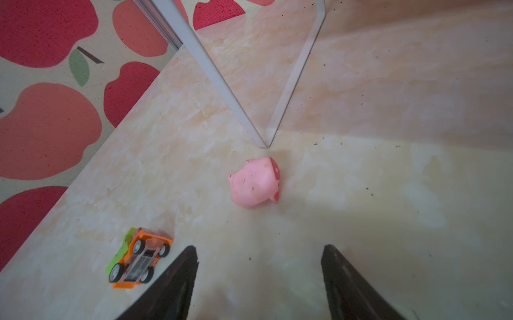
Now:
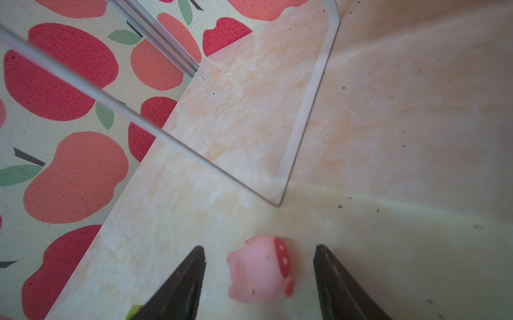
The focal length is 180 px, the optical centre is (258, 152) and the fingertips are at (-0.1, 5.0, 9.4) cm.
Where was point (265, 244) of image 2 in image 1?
[263, 159]
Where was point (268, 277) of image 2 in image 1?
[265, 178]
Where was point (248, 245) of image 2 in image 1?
[248, 162]
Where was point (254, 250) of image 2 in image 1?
[253, 164]
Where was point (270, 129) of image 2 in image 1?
[262, 94]
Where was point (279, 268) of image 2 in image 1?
[273, 172]
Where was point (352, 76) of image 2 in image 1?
[331, 56]
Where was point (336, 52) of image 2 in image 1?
[320, 38]
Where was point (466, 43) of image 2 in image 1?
[407, 41]
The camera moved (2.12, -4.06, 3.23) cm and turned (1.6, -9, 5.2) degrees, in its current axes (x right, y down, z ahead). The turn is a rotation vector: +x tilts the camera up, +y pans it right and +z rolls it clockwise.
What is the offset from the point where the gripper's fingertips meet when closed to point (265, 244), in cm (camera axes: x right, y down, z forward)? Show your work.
Same point in image 1: (263, 159)
Lens distortion: small
Corrected for the turn = (263, 159) rotated by (-1.6, 9, -5.2) degrees = (293, 162)
Shift in y = 162 - 244 = -82 px
Pixels from centre = 162 - 152 = 10 px
Depth = (focal length × move down - pixels from centre × move ahead) / shift = (180 × (-4.06) - 10 × 3.23) / (-82) = (-730.8 - 32.3) / (-82) = -763.1 / (-82) = 9.3 cm
Right of the camera ≈ 0.4 cm
Down from the camera ≈ 4.5 cm
From the fingertips = (right, down, depth) - fingertips = (0.4, 4.5, 9.3) - (-0.1, 5.0, 9.4) = (0.5, -0.5, -0.1) cm
Between the fingers? yes
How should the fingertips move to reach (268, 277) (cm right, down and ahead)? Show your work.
Same point in image 1: (265, 178)
Lens distortion: small
Corrected for the turn = (265, 178) rotated by (-1.6, 9, -5.2) degrees = (296, 182)
Shift in y = 182 - 277 = -95 px
Pixels from centre = 182 - 152 = 30 px
Depth = (focal length × move down - pixels from centre × move ahead) / shift = (180 × (-4.06) - 30 × 3.23) / (-95) = (-730.8 - 96.9) / (-95) = -827.7 / (-95) = 8.7 cm
Right of the camera ≈ 0.5 cm
Down from the camera ≈ 5.7 cm
From the fingertips = (right, down, depth) - fingertips = (0.5, 5.7, 8.7) - (-0.1, 5.0, 9.4) = (0.6, 0.7, -0.7) cm
Between the fingers? yes
